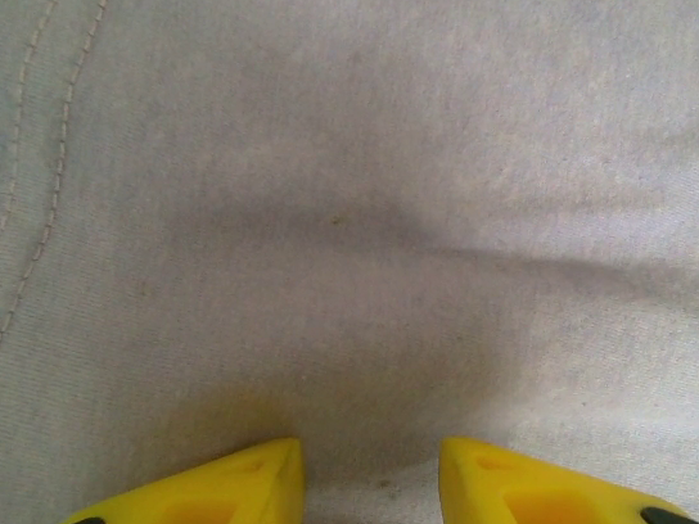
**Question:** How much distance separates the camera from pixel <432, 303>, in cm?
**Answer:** The camera is 9.9 cm from pixel <432, 303>.

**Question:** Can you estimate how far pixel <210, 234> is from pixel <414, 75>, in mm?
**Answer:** Around 49 mm.

